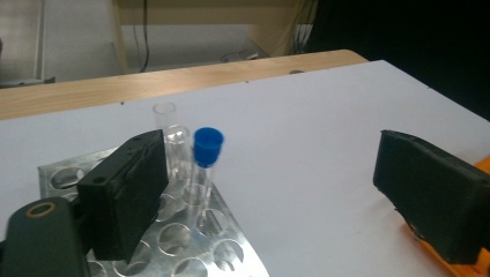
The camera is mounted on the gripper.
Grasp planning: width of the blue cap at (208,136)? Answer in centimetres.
1.3 cm
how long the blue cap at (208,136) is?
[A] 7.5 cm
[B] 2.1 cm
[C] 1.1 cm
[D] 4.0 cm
[B] 2.1 cm
